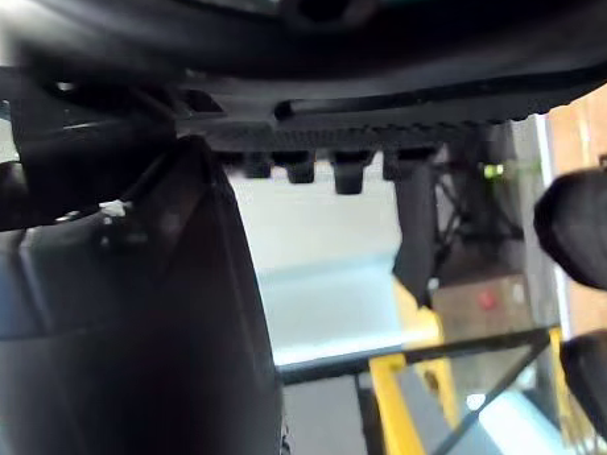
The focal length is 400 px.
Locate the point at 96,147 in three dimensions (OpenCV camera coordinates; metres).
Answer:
(-0.032, -0.013, 0.060)

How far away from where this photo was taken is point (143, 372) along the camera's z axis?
0.179ft

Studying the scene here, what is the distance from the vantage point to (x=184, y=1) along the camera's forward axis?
5.0 centimetres

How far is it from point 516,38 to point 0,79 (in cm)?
7.7

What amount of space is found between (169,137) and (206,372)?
1.56 inches

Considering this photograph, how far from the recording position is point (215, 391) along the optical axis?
0.220 ft

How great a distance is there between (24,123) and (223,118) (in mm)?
32

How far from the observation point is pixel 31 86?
5.8cm

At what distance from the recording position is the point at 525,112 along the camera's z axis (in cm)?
7.7

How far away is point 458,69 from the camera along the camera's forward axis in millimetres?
61

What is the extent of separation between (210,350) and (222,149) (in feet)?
0.135

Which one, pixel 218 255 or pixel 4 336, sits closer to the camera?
pixel 4 336

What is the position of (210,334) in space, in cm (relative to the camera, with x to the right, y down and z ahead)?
(-1.6, 1.8, 6.7)

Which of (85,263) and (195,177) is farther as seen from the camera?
(195,177)

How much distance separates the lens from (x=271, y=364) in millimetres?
89

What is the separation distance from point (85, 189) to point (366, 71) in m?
0.047

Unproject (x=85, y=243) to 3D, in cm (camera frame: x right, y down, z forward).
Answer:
(-2.7, 0.2, 4.8)

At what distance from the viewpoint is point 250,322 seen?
8.0 centimetres

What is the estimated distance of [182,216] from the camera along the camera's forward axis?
2.55 inches

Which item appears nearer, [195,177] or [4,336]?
[4,336]

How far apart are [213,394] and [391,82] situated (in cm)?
5.9
